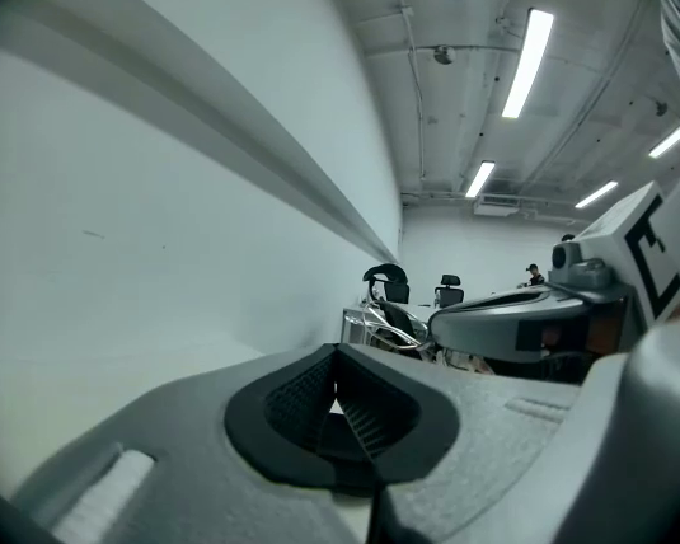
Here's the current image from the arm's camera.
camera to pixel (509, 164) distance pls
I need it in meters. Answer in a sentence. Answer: The distance between the lens and pixel (509, 164) is 2.488 m.
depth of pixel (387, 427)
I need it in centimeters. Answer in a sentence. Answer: Looking through the camera, pixel (387, 427) is about 7.2 cm away.
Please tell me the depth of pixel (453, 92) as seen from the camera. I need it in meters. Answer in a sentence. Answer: Pixel (453, 92) lies at roughly 1.481 m from the camera.
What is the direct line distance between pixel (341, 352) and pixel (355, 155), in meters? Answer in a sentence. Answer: Pixel (355, 155) lies at a distance from pixel (341, 352) of about 1.283 m.
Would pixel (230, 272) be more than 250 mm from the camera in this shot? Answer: yes
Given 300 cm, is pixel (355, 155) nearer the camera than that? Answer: yes
